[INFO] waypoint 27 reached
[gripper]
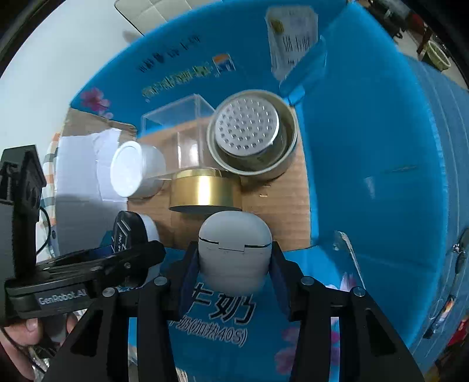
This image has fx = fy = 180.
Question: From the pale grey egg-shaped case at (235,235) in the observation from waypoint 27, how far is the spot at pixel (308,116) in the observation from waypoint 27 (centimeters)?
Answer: 11.9 cm

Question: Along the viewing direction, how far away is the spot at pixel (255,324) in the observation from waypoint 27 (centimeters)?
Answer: 10.5 cm

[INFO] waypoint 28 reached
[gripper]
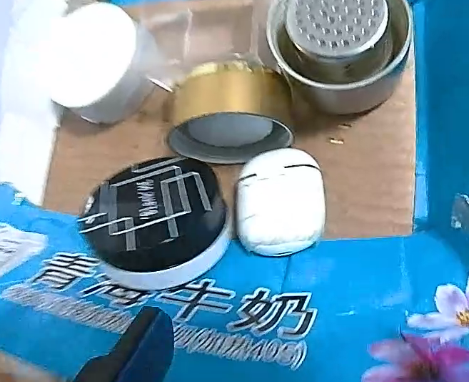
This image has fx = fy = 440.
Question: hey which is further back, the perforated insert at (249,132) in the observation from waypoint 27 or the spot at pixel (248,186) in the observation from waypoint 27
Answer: the spot at pixel (248,186) in the observation from waypoint 27

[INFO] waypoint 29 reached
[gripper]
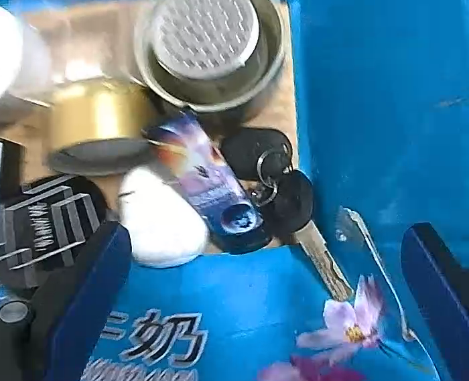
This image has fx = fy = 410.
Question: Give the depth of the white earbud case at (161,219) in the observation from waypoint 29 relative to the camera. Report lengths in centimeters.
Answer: 19.6 cm

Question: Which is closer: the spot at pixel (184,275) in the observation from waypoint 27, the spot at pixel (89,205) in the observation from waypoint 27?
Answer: the spot at pixel (184,275) in the observation from waypoint 27

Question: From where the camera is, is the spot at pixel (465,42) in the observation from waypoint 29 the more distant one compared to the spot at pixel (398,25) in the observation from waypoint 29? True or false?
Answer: false

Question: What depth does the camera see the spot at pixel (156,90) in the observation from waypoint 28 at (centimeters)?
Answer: 26.6 cm

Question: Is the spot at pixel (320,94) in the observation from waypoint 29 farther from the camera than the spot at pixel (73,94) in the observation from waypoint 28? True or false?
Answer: false

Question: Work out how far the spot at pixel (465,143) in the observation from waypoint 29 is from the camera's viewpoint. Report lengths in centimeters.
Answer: 11.7 cm

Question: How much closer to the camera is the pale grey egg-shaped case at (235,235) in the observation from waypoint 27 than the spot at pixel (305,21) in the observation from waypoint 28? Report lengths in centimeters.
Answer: 8.5 cm

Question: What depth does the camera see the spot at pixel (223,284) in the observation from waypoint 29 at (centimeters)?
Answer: 19.4 cm

